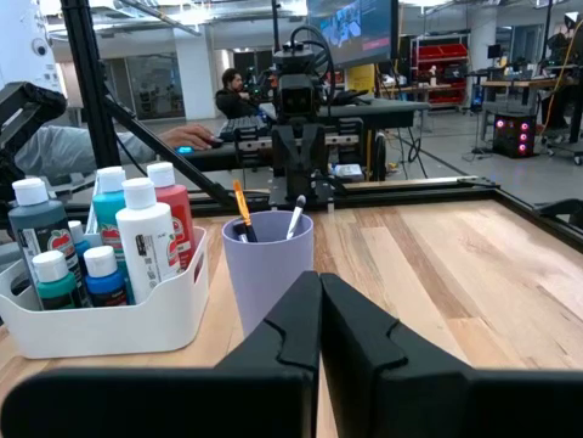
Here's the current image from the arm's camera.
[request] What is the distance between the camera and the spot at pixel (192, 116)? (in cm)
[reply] 470.9 cm
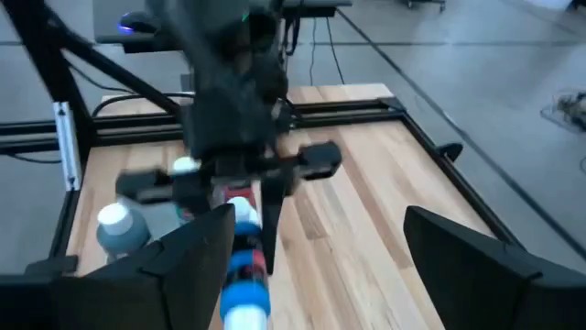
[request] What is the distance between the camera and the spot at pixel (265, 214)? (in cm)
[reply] 24.0 cm
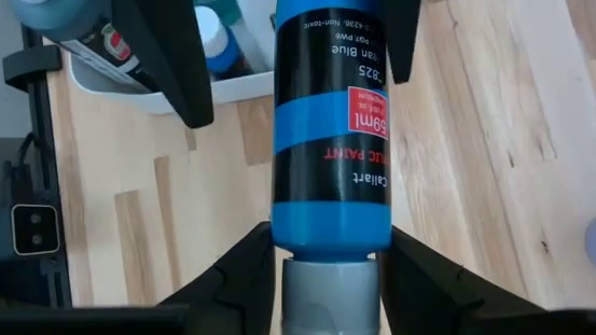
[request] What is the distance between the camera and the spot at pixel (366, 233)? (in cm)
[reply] 8.4 cm
